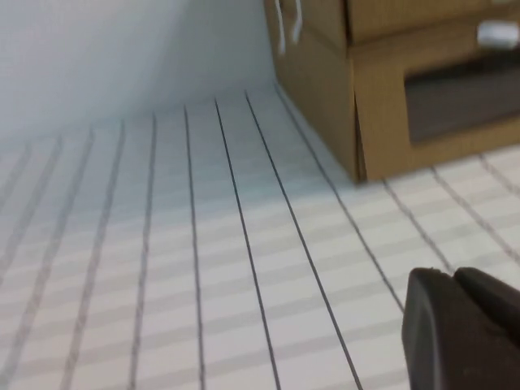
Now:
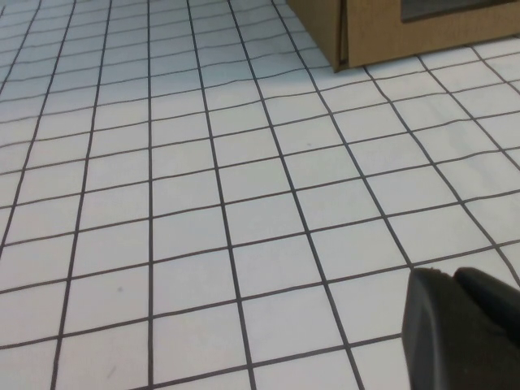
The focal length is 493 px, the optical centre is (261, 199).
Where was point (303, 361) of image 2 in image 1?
out of view
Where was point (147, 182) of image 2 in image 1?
[197, 304]
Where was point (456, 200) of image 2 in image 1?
hidden
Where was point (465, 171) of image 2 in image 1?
hidden
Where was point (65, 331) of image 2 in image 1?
out of view
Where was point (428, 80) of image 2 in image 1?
[441, 190]
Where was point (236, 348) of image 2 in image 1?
out of view
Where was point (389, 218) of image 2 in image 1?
hidden
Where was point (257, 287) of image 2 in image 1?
out of view
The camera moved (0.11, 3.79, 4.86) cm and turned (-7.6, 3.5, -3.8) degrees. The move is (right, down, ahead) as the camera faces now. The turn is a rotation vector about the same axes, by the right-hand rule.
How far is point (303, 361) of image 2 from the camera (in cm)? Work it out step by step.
In image 1: out of view, so can't triangulate
Estimated depth ≈ 23.2 cm
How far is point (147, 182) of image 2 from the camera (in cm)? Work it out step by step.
In image 1: (197, 304)
Lens distortion: small
Without the rotation = (197, 304) rotated by (7.6, -3.5, 3.8) degrees = (163, 232)
Disparity in y = 232 - 182 = 50 px
Pixels from centre = 232 - 199 = 33 px
Depth = (focal length * move down - pixels from centre * move ahead) / disparity = (493 * 3.79 - 33 * 4.86) / 50 = (1868.47 - 160.38) / 50 = 1708.09 / 50 = 34.2 cm
